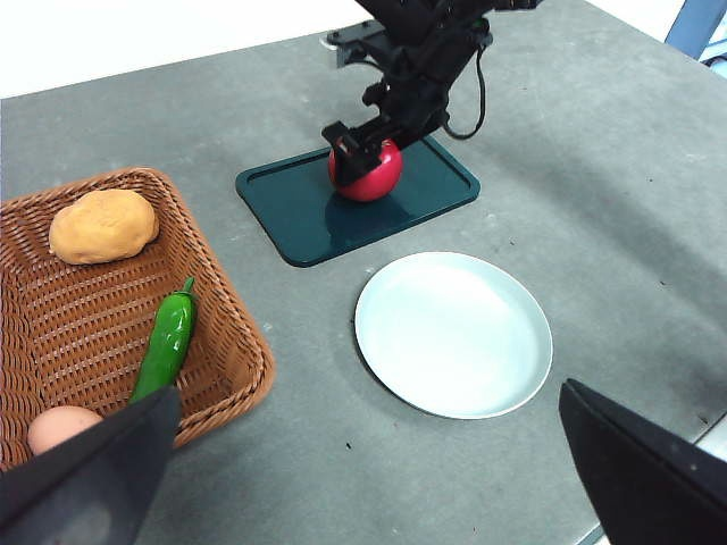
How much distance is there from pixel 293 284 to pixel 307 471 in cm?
18.8

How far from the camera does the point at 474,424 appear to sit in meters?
0.442

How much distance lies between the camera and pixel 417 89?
0.481 meters

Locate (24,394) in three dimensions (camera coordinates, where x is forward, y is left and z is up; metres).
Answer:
(0.399, 0.268, -0.094)

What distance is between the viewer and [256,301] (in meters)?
0.503

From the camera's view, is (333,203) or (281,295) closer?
(281,295)

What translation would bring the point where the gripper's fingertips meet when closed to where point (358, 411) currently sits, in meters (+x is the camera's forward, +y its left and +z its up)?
(0.317, 0.013, -0.089)

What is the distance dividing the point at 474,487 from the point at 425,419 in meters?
0.065

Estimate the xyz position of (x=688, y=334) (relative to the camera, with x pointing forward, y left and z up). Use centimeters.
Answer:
(52.7, -32.2, -6.2)

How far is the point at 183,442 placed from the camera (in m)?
0.355

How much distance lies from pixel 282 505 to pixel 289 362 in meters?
0.121

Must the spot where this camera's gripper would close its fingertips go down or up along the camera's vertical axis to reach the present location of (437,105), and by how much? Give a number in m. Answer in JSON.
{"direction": "up", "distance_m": 0.193}

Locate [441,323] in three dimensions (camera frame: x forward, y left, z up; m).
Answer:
(0.503, -0.068, -0.049)

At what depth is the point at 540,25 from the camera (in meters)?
0.961

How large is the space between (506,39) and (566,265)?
20.80 inches

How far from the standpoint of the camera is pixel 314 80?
769 millimetres

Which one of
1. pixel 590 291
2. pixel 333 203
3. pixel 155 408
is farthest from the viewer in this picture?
pixel 333 203

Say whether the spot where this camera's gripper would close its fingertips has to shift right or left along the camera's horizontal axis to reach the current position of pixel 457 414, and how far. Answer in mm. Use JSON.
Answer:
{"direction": "right", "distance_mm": 71}

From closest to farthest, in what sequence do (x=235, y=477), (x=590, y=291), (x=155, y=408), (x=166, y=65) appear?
1. (x=155, y=408)
2. (x=235, y=477)
3. (x=590, y=291)
4. (x=166, y=65)

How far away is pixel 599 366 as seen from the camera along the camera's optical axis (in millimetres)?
492

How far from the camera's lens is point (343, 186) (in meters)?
0.573

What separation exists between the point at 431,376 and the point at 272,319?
15.9cm

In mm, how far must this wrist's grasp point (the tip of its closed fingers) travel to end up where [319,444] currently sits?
319

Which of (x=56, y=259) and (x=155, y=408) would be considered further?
(x=56, y=259)

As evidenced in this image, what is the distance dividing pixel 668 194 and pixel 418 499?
522 millimetres

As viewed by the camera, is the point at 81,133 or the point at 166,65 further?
the point at 166,65

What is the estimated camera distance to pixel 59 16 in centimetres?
64.1
